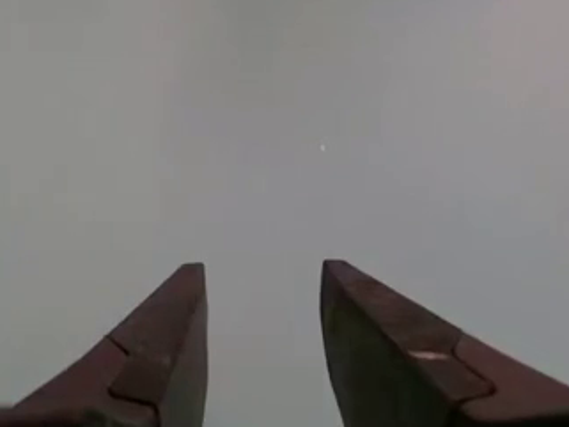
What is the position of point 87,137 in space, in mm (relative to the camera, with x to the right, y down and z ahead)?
(-72, -28, 203)

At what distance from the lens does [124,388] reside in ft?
0.20

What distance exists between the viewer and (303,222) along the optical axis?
207 mm

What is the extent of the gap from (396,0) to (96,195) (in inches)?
7.85

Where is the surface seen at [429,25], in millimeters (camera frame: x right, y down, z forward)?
(72, -95, 301)

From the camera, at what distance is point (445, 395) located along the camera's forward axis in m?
0.06

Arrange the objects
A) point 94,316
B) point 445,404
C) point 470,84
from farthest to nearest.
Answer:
point 470,84
point 94,316
point 445,404

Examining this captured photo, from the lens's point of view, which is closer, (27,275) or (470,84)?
(27,275)

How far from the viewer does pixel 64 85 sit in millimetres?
214

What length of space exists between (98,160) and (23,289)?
5.5 cm

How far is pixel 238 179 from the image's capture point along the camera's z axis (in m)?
0.21

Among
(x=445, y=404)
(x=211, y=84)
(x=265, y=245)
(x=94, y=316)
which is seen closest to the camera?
(x=445, y=404)

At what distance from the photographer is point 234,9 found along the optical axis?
0.27 metres

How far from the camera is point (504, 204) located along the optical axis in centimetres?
23.9

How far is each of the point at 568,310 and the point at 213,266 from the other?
0.13 m

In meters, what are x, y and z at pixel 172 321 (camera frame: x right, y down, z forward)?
(-0.015, 0.015, 0.078)

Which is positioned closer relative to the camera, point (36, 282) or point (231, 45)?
point (36, 282)

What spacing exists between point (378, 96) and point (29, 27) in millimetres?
152

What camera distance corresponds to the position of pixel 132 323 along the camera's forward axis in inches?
3.04

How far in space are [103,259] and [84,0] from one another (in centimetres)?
13.4

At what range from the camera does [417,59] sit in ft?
0.92

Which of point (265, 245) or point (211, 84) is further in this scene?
point (211, 84)

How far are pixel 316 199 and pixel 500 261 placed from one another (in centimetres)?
7.0
